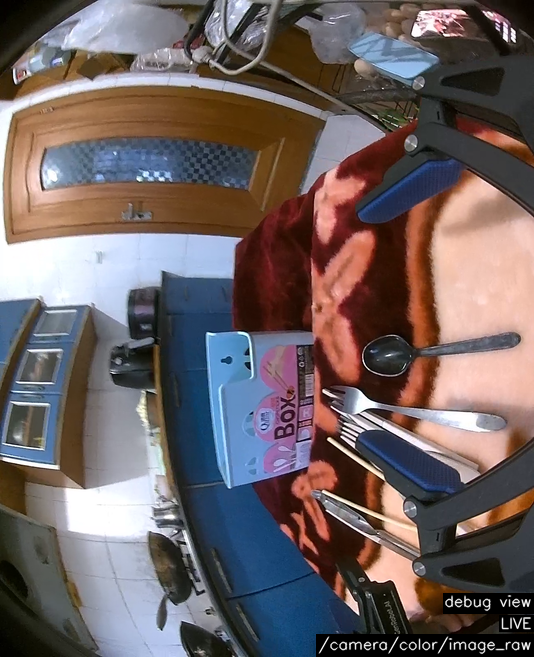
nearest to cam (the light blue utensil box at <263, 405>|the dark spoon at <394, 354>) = the dark spoon
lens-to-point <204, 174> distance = 45 inches
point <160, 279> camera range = 53 inches
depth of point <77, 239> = 40 inches
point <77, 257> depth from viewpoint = 43 inches
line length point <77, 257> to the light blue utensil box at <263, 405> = 61 inches
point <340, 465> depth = 9 inches
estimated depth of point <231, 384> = 10 inches
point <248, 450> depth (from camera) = 10 inches
